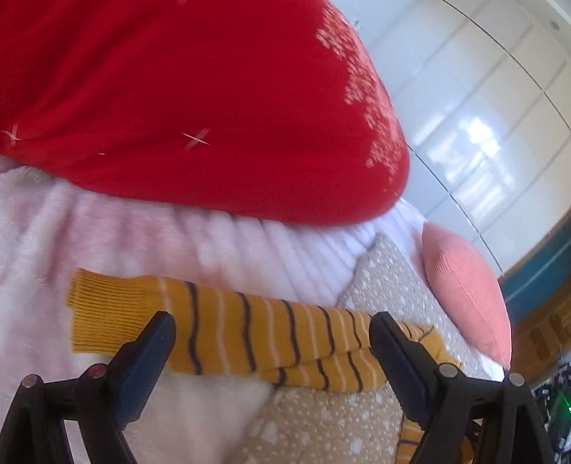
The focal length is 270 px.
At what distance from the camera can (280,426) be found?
149 millimetres

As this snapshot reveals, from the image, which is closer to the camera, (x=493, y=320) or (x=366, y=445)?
(x=366, y=445)

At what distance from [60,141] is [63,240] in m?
0.069

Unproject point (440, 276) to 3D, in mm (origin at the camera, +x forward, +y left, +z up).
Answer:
(537, -358, -99)

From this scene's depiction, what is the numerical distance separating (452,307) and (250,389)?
581 millimetres

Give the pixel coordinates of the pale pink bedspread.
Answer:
(14, 252)

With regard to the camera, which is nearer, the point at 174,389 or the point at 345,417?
the point at 174,389

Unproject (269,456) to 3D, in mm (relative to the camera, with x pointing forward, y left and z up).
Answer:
(128, 8, -144)

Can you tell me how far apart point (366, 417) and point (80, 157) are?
0.318 m

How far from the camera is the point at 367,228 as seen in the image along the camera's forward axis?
521 mm

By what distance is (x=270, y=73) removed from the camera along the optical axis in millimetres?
139

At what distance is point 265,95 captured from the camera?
150 mm

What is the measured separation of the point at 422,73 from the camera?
166.1 centimetres

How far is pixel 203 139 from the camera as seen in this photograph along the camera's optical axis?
160 mm

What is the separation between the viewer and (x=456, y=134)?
5.475 ft

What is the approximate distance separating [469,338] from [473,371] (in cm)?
9.7

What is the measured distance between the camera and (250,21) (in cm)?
10.7

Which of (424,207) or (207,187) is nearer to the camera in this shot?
(207,187)
